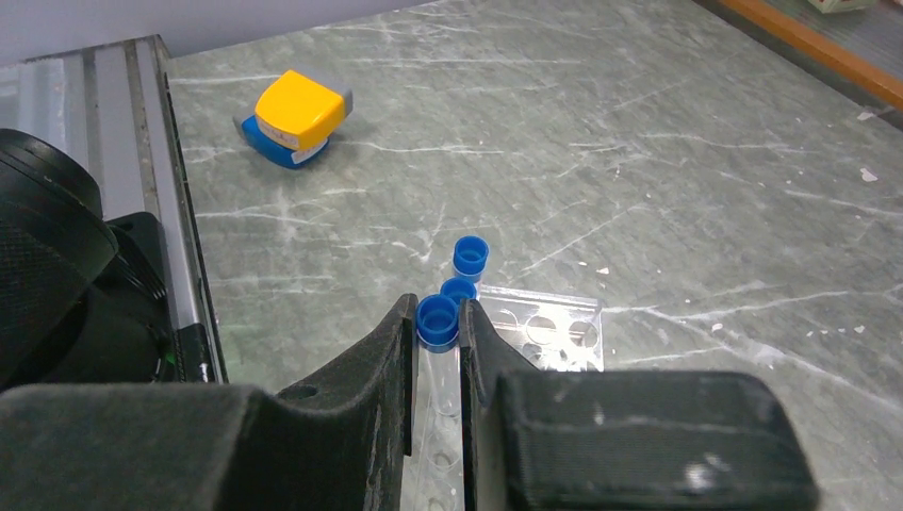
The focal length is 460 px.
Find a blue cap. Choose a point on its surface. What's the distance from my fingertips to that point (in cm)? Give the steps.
Where the fingertips would meet: pixel (442, 311), depth ≈ 14.9 cm
Blue cap: pixel (437, 309), depth ≈ 13.7 cm
Forward = object depth - fingertip depth = 13.7 - 14.9 = -1.2 cm
Right of the fingertips ≈ -0.1 cm
Down from the fingertips ≈ -0.2 cm
Distance = √(forward² + right² + down²) = √((-1.2)² + (-0.1)² + (-0.2)²) = 1.2 cm
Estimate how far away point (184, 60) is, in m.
0.369
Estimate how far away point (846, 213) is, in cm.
30.5
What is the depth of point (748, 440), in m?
0.032
